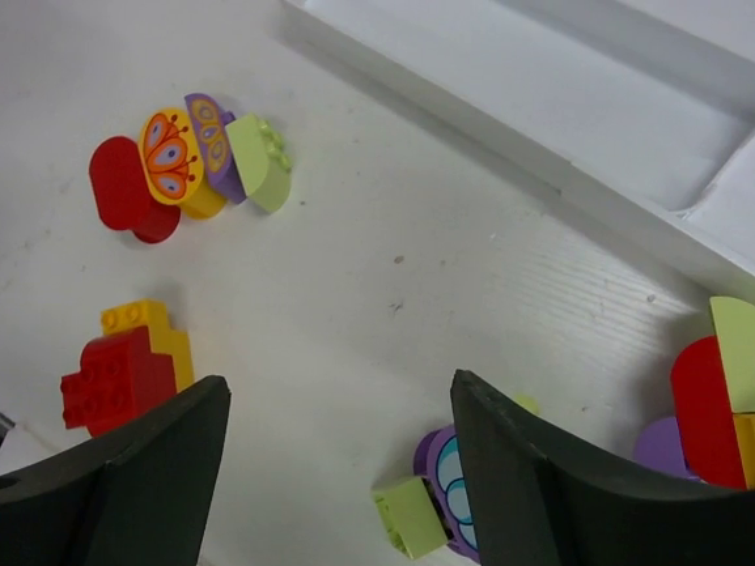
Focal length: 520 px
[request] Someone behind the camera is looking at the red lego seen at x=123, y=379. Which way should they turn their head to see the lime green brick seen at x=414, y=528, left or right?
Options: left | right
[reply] right
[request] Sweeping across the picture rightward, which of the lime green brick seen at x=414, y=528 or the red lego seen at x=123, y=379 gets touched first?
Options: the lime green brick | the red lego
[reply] the red lego
